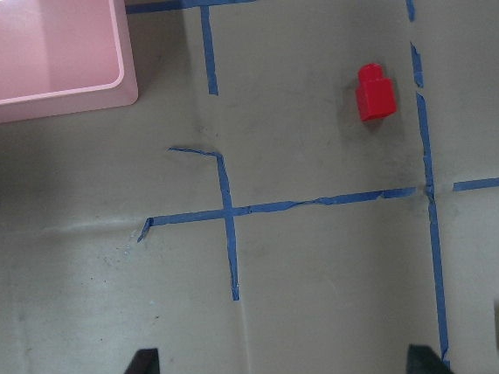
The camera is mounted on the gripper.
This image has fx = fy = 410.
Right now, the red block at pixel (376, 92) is 0.36 meters from the gripper tips.
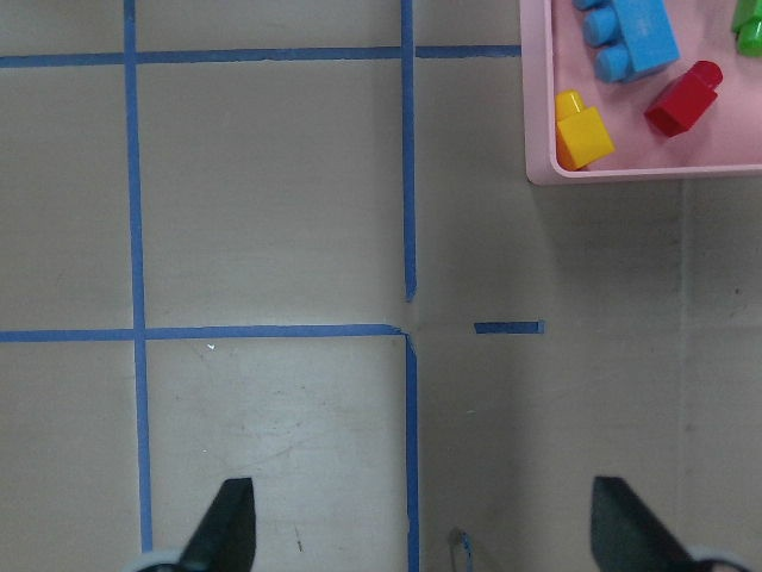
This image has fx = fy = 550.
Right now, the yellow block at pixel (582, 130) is 0.34 meters from the gripper tips.
